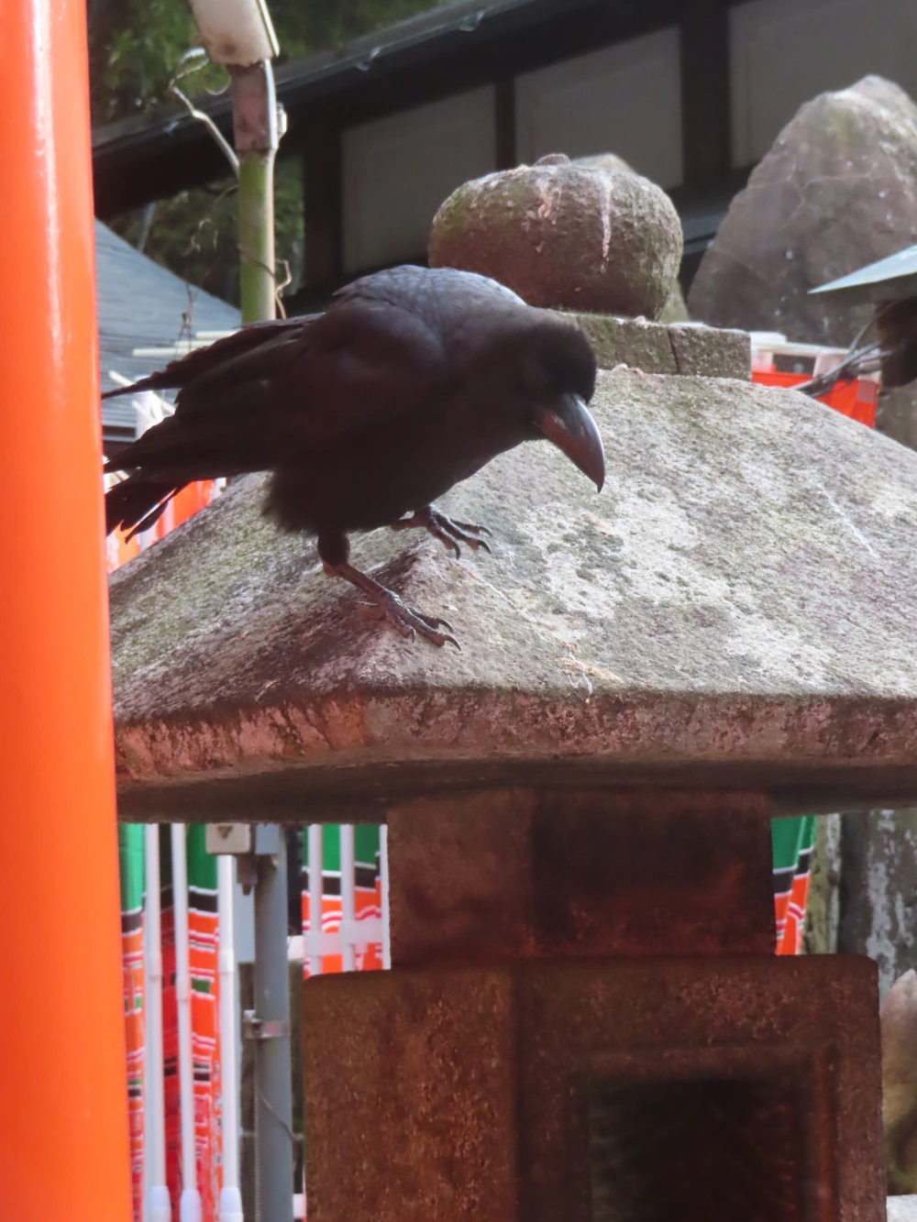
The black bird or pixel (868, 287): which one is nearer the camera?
black bird
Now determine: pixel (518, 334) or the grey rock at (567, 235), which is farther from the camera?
grey rock at (567, 235)
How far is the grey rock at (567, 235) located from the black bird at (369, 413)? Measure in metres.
0.38
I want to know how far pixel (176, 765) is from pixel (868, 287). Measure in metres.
0.86
